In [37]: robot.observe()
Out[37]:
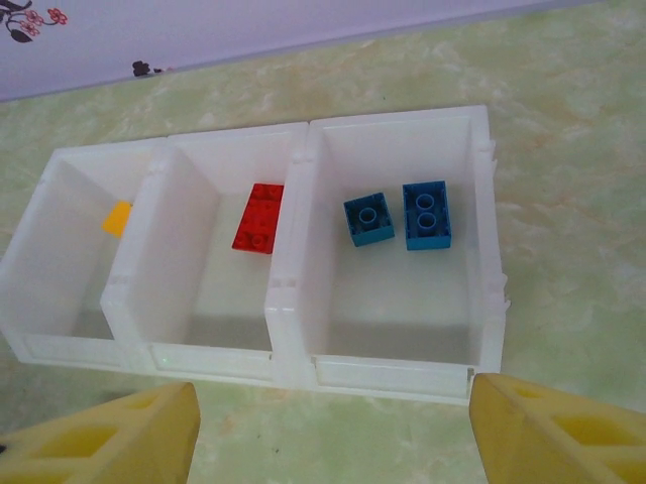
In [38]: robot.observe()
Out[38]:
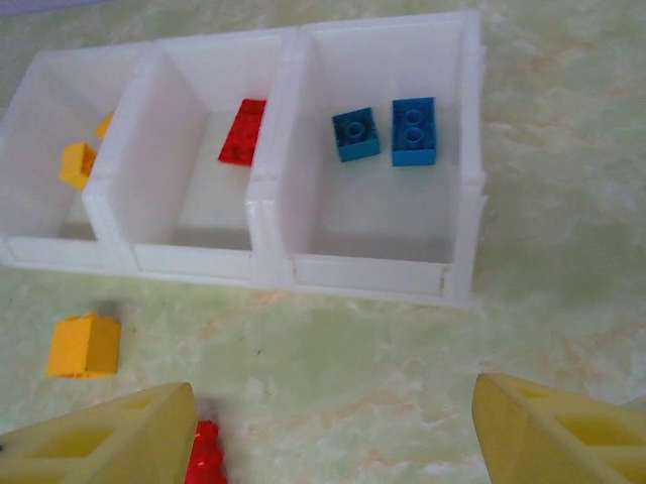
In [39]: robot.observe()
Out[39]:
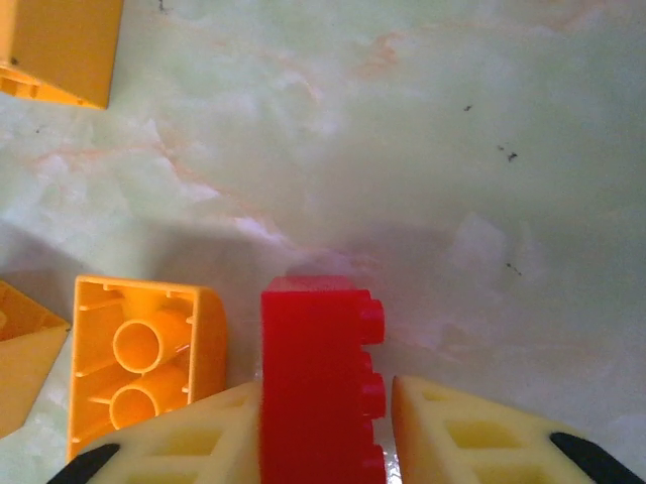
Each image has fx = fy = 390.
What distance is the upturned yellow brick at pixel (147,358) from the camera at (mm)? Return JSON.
{"estimate_mm": 95}

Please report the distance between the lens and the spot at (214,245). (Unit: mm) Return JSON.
{"estimate_mm": 112}

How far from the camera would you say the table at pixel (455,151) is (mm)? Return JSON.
{"estimate_mm": 102}

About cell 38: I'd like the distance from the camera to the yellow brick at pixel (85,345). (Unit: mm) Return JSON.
{"estimate_mm": 275}

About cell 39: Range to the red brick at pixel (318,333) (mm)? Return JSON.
{"estimate_mm": 73}

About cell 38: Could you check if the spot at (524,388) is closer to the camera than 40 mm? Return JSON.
{"estimate": false}

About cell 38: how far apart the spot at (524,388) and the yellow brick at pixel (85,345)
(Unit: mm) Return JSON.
{"estimate_mm": 290}

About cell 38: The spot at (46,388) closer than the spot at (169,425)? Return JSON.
{"estimate": false}

